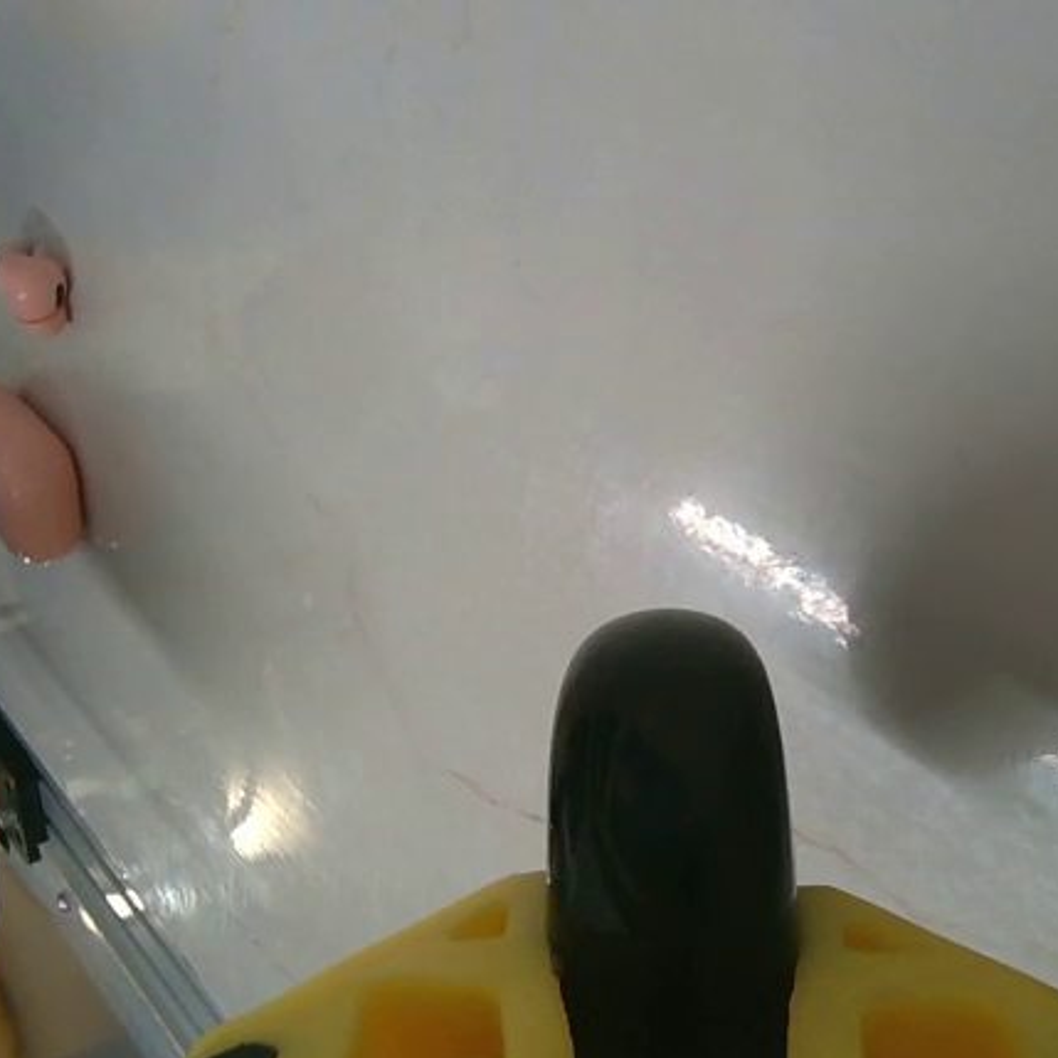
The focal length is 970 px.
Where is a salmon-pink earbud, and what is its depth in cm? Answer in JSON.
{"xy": [28, 282], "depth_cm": 24.0}
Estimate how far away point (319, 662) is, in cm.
22.3
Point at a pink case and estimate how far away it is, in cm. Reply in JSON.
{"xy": [11, 467], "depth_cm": 27.4}
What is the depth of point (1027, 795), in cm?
11.4
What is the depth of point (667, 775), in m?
0.076
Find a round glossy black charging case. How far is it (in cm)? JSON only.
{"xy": [667, 817], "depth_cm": 7.5}
